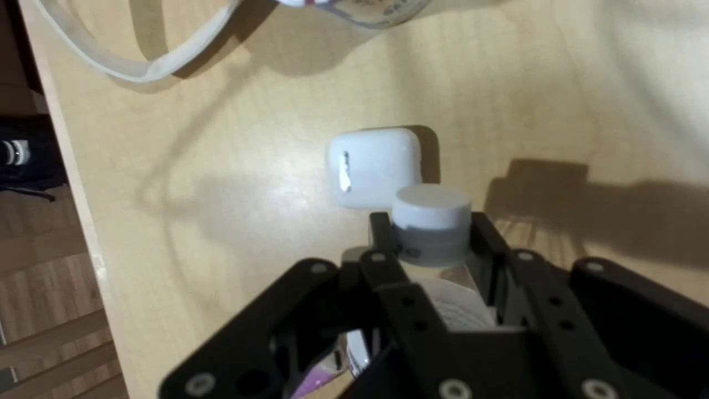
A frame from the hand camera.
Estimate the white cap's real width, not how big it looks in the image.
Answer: 3.0 centimetres
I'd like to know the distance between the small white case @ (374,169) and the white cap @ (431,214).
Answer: 7.0 centimetres
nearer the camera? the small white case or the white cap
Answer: the white cap
